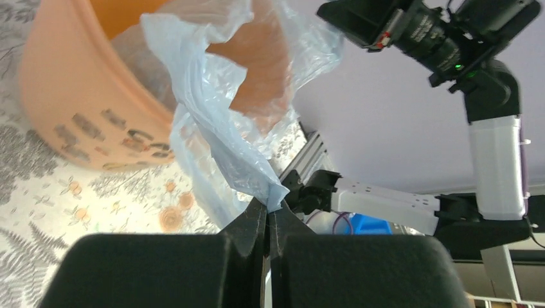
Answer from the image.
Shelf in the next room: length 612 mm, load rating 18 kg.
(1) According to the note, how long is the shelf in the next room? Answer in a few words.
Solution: 612 mm
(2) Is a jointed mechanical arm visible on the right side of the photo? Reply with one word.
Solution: Yes
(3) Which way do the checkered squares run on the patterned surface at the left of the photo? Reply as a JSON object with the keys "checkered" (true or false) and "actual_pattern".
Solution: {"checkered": false, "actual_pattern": "leaves and flowers"}
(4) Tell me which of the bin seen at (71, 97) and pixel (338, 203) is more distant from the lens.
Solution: pixel (338, 203)
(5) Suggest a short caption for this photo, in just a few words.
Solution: Gripper pulling at a plastic bin liner
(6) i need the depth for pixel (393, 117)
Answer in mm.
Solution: 777 millimeters
